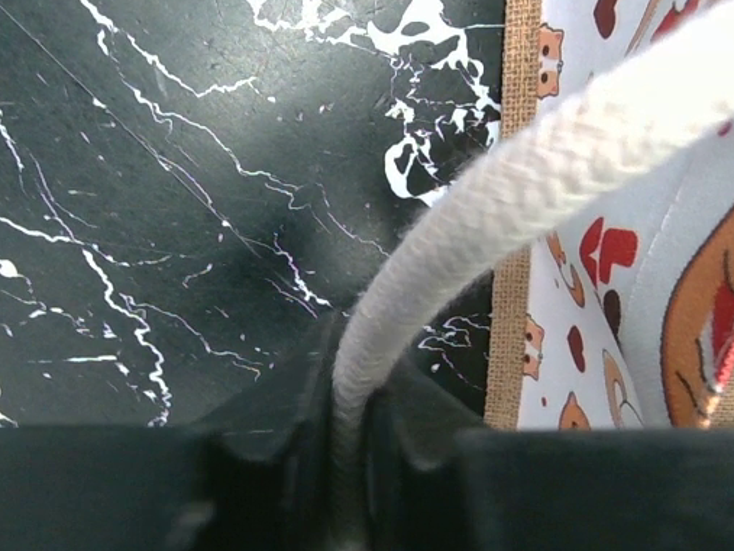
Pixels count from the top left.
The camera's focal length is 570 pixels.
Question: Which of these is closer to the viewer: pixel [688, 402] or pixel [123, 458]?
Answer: pixel [123, 458]

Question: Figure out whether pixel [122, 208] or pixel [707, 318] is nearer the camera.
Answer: pixel [707, 318]

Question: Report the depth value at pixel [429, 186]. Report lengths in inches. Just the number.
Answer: 8.3

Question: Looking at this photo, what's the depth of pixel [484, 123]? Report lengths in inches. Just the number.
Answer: 8.2

